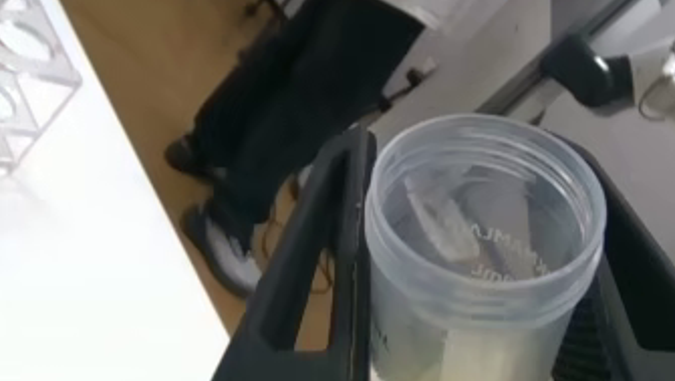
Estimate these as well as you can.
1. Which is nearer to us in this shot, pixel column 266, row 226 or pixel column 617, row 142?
pixel column 266, row 226
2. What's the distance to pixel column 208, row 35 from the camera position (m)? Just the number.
2.58
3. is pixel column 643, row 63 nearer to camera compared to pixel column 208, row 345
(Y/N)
N
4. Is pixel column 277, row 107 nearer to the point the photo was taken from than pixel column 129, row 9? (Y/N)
Y
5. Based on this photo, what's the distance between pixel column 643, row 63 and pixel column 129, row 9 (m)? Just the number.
1.65
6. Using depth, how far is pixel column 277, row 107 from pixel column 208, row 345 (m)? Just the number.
1.09
